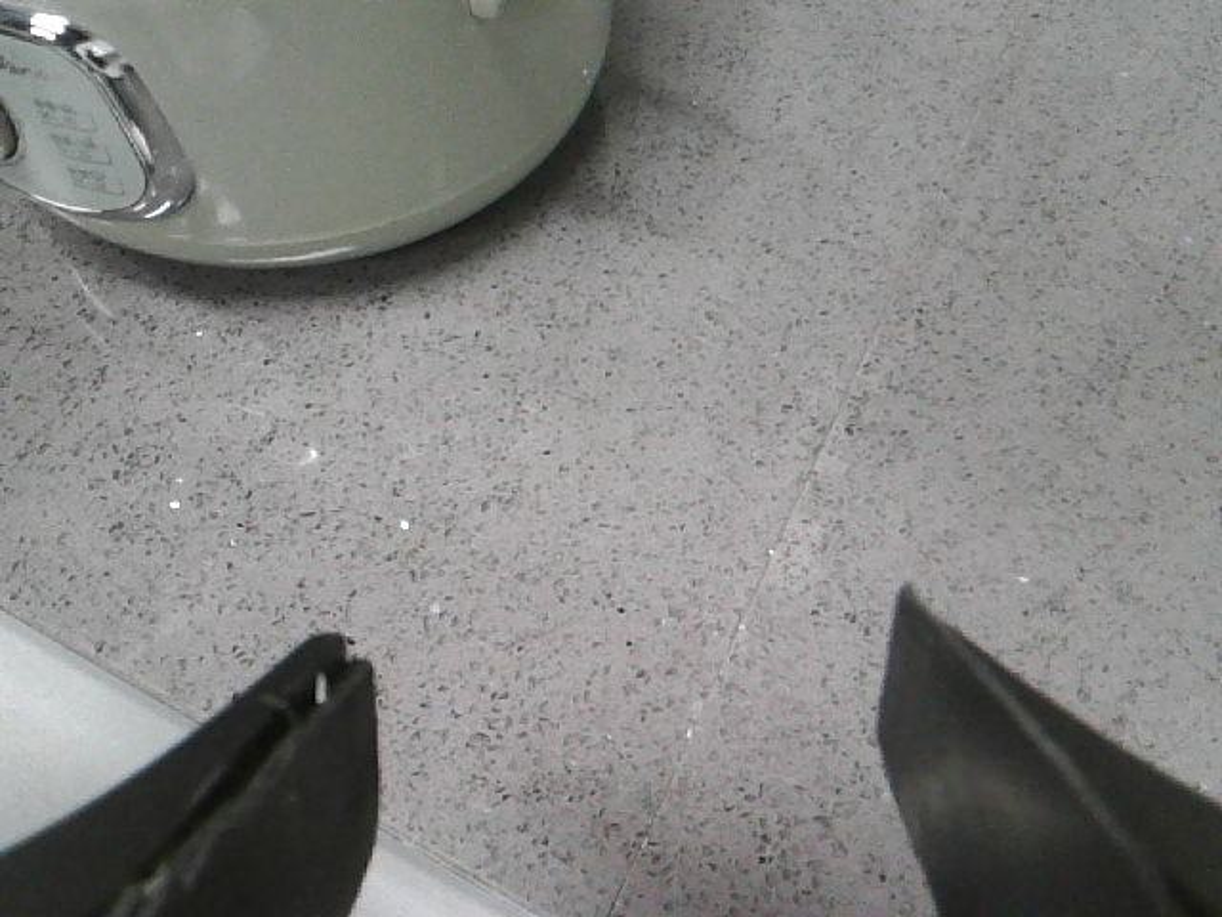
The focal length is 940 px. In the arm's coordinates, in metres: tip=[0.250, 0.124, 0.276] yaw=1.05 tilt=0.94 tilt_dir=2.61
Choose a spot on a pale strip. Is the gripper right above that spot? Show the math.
Pale strip: at (77, 726)
Where the gripper would land: (625, 893)
Offset right in the picture ≈ -0.153 m
Offset up in the picture ≈ 0.044 m
Picture right, in the arm's axes = (cos(yaw), sin(yaw)) = (cos(1.05), sin(1.05)) = (0.498, 0.867)
Picture up, in the arm's axes = (-sin(yaw), cos(yaw)) = (-0.867, 0.498)
Move = offset right · picture right + offset up · picture up = -0.153 · (0.498, 0.867) + 0.044 · (-0.867, 0.498) = (-0.114, -0.111) m
Goal = tip + move = (0.250, 0.124) + (-0.114, -0.111) = (0.136, 0.013) m
Length of the move = √((-0.114)² + (-0.111)²) = 0.159 m
Lined up (within 0.02 m)? 0.159 ≥ 0.02, so no
